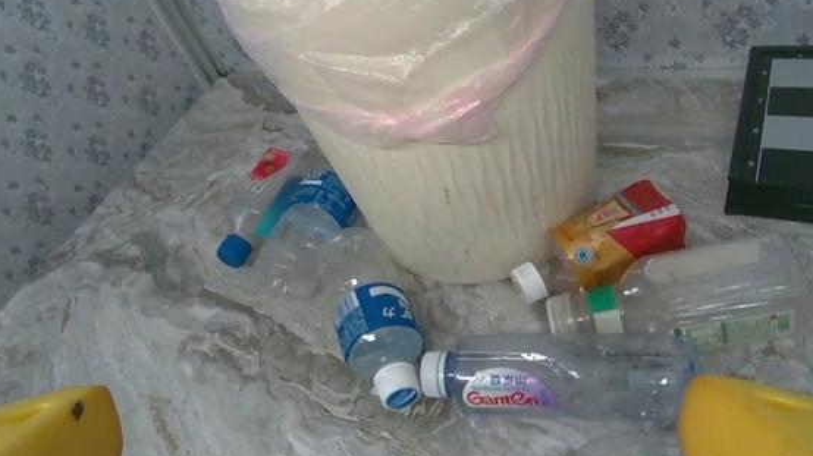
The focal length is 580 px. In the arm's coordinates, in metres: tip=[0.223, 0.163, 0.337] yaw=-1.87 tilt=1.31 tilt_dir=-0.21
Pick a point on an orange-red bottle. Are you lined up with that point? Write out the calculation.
Orange-red bottle: at (620, 233)
Spot straight below the gripper: below the image
Offset right in the image ≈ 0.089 m
Offset up in the image ≈ 0.250 m
Image right, in the arm's axes = (cos(yaw), sin(yaw)) = (cos(-1.87), sin(-1.87)) = (-0.295, -0.956)
Image up, in the arm's axes = (-sin(yaw), cos(yaw)) = (0.956, -0.295)
Move = offset right * image right + offset up * image up = 0.089 * (-0.295, -0.956) + 0.250 * (0.956, -0.295) = (0.213, -0.159) m
New position = tip + move = (0.223, 0.163) + (0.213, -0.159) = (0.436, 0.004) m
Distance to move = sqrt(0.213^2 + (-0.159)^2) = 0.266 m
Lined up (within 0.02 m)? 0.266 >= 0.02, so no
